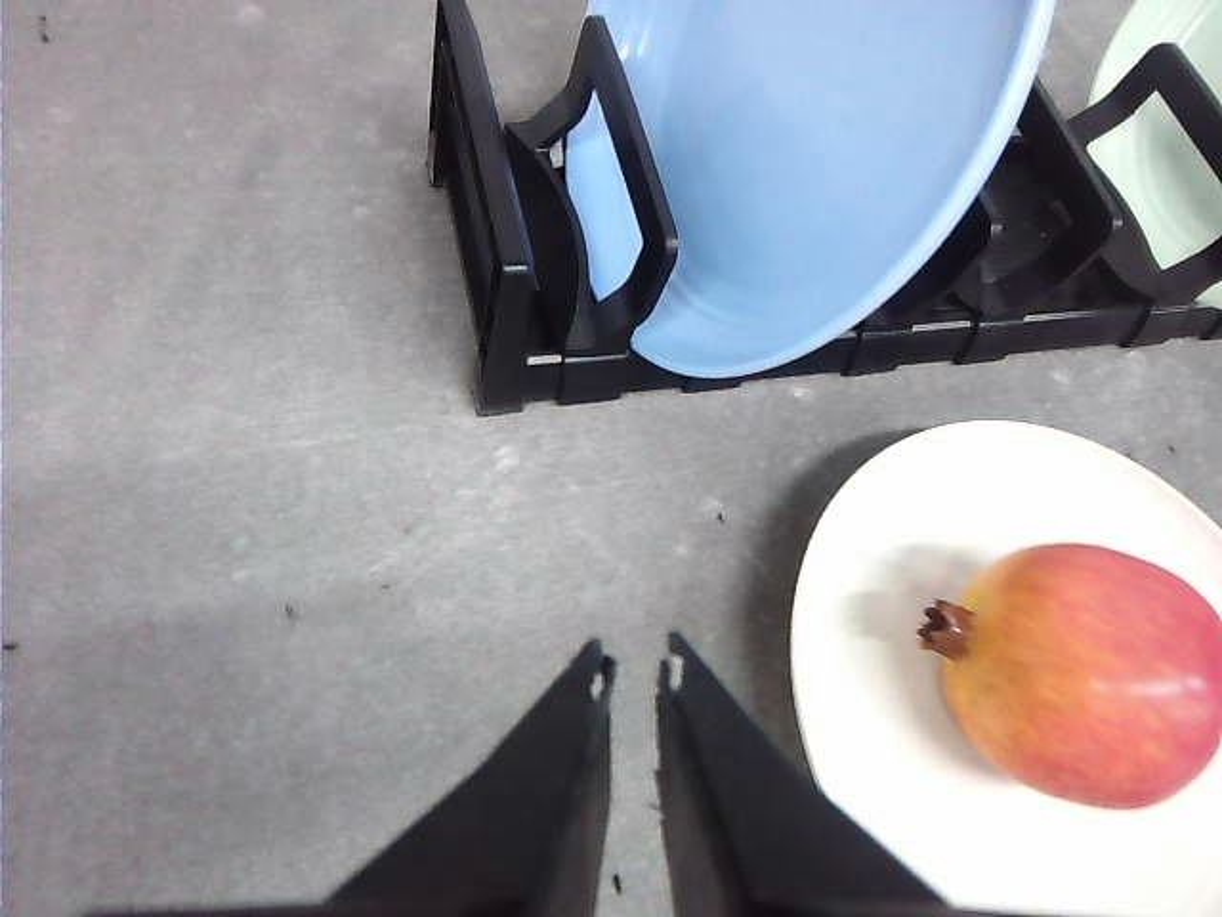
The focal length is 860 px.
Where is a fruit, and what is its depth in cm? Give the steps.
Position in the image: (1083, 654)
Opposite edges: (1070, 545), (1070, 797)
Size in pixels = 797 - 545 = 252 px
Physical size ≈ 7.2 cm
Depth = focal length × physical size / size in pixels = 860 × 7.2 / 252 = 24.6 cm
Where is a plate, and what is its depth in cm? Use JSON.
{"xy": [961, 495], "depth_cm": 33.8}
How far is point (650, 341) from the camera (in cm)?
30.9
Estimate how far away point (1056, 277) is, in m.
0.35
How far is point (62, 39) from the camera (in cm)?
34.7
